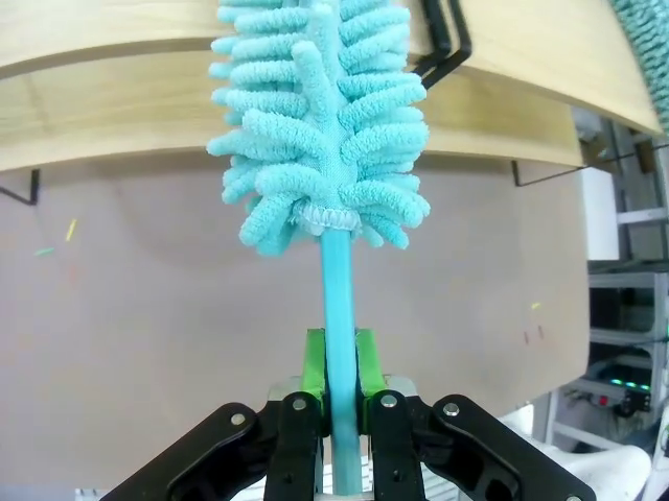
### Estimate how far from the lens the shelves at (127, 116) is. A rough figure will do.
31 cm

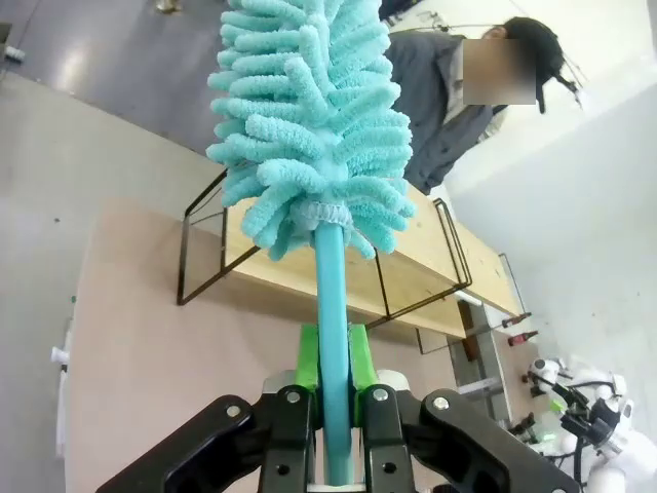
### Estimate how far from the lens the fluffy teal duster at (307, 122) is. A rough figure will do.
12 cm

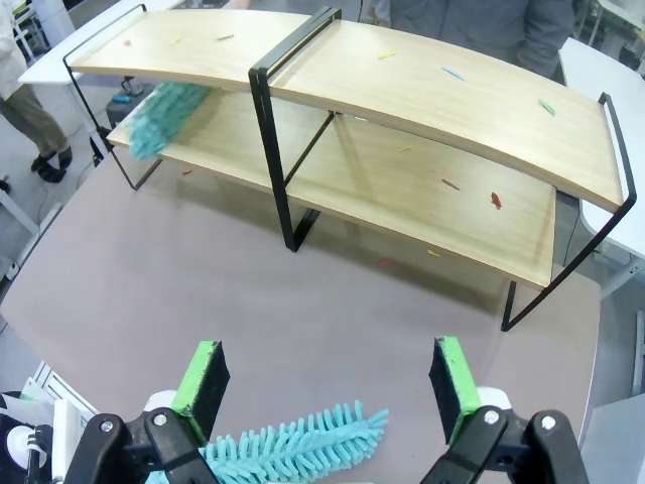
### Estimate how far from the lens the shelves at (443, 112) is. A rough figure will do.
33 cm

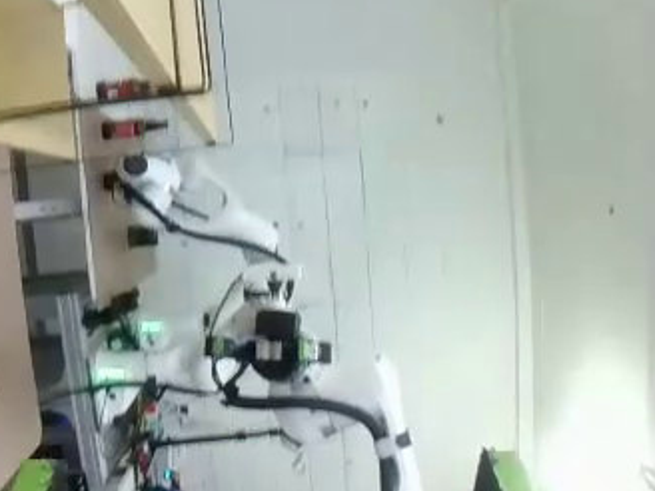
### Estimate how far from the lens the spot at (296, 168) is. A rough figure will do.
376 cm

